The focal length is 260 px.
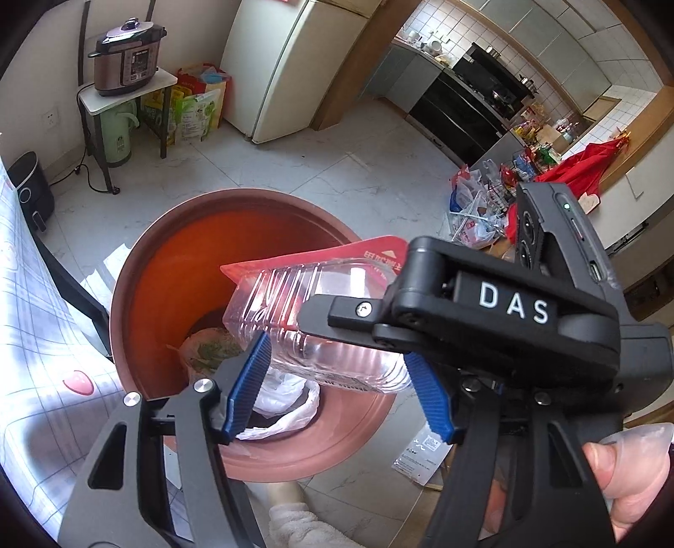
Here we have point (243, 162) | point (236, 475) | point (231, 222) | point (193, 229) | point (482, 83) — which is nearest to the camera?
point (236, 475)

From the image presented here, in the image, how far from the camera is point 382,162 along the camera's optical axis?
1.730 m

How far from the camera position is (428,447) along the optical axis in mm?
844

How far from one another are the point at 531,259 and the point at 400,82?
2964 millimetres

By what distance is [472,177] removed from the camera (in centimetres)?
188.4

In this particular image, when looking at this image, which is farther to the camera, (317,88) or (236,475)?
(317,88)

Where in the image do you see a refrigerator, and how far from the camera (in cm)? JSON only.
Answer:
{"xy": [278, 72], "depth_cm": 88.5}

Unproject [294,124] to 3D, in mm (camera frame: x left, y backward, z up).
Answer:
(256, -1347, 855)

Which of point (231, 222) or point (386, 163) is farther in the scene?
point (386, 163)

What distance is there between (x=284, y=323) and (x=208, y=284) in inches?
7.11

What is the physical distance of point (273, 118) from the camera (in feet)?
3.775

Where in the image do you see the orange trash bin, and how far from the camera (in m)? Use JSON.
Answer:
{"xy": [169, 270], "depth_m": 0.200}

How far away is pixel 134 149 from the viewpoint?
894mm

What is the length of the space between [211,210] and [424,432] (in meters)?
1.120

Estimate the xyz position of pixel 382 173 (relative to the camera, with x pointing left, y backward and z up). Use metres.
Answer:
(-0.303, -1.657, 0.654)

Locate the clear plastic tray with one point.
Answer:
[274,301]

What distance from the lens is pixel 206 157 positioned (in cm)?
107.9

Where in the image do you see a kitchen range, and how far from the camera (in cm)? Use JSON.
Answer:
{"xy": [464, 110], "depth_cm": 207.2}

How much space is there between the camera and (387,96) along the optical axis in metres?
2.386

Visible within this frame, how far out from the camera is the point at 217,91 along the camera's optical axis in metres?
0.963

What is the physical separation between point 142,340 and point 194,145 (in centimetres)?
128.5
